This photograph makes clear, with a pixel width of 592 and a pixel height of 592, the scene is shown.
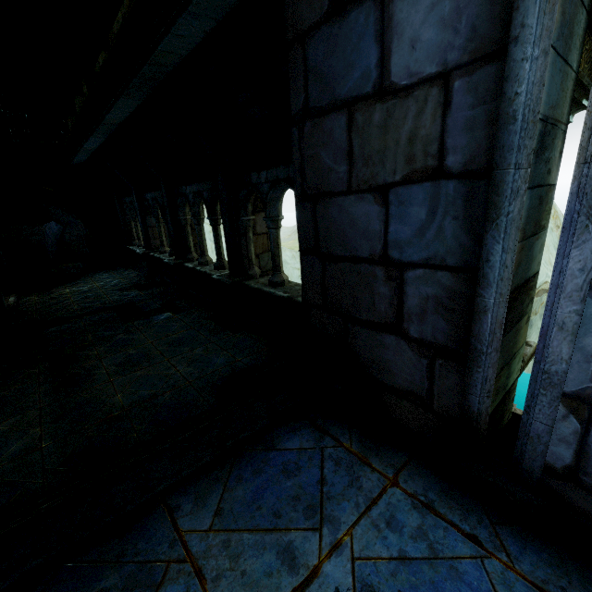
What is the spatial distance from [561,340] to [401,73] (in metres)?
1.44

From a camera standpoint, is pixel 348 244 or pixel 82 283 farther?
pixel 82 283

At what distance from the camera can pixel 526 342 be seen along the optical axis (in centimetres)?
308

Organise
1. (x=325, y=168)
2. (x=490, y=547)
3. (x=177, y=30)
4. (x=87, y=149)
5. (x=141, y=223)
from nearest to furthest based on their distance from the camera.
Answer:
(x=490, y=547) → (x=325, y=168) → (x=177, y=30) → (x=87, y=149) → (x=141, y=223)

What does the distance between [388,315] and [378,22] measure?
1582mm

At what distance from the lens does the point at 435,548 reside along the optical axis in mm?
1429

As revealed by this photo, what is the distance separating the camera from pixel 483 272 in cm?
141

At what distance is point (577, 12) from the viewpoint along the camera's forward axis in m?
1.23

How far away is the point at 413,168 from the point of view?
156cm

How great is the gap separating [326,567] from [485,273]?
157 centimetres

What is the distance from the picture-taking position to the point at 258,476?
1865mm

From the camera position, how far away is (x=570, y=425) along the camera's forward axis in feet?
4.35

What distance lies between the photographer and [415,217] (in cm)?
161

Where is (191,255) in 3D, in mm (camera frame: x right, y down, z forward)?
(-3073, -1188, 8742)

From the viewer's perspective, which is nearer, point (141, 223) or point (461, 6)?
point (461, 6)

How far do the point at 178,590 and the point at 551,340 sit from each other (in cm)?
200

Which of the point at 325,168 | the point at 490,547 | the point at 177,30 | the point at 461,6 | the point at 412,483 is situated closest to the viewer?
the point at 461,6

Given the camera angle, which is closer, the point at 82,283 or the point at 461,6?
the point at 461,6

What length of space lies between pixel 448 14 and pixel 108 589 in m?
2.98

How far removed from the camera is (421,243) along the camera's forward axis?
1.63 metres

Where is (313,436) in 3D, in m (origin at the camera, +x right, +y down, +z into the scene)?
(0.12, 1.02, 2.15)

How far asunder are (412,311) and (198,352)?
4460 mm

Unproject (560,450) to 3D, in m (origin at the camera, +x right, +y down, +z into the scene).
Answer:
(1.22, 0.71, 1.37)
